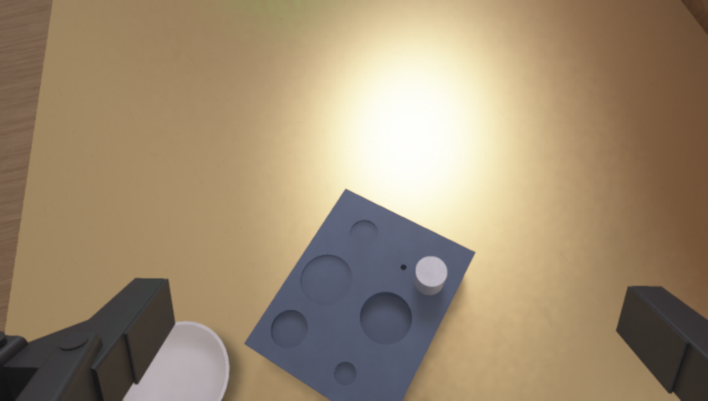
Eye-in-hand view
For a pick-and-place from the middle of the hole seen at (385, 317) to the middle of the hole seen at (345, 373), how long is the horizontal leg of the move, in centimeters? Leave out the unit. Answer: 6
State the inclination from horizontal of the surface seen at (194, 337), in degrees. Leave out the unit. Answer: 40
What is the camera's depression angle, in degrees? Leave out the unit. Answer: 64
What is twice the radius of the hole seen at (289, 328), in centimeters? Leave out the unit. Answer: 3
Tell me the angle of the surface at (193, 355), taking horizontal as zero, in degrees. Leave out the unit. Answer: 0
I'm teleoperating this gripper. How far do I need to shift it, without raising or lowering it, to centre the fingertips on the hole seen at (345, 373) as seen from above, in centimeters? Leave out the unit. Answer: 4
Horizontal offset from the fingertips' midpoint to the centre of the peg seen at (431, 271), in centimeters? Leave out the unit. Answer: 9
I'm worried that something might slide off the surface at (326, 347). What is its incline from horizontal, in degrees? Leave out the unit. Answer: 0
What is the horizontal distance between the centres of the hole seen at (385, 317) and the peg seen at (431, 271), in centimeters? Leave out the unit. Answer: 5
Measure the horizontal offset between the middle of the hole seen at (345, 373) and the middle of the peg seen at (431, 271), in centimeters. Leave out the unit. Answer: 10
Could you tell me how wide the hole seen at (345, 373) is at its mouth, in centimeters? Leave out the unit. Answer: 2
